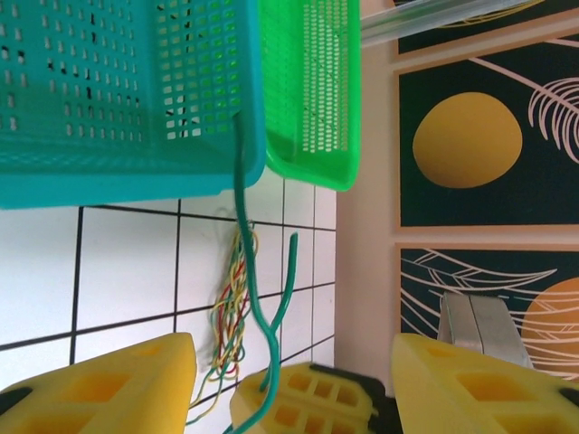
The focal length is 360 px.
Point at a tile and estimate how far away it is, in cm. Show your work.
Location: (129, 248)
Opposite edges: (125, 320), (130, 212)
Apparent span = √((130 − 125)² + (320 − 212)²) = 108 px
True span ≈ 9.5 cm
Distance = focal length × true span ÷ apparent span = 360 × 9.5 ÷ 108 = 31.7 cm
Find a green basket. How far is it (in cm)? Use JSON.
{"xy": [310, 36], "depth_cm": 56.1}
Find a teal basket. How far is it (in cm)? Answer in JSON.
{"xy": [131, 99], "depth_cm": 31.5}
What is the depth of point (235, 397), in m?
0.169
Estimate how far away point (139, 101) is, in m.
0.322
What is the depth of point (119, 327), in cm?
30.5
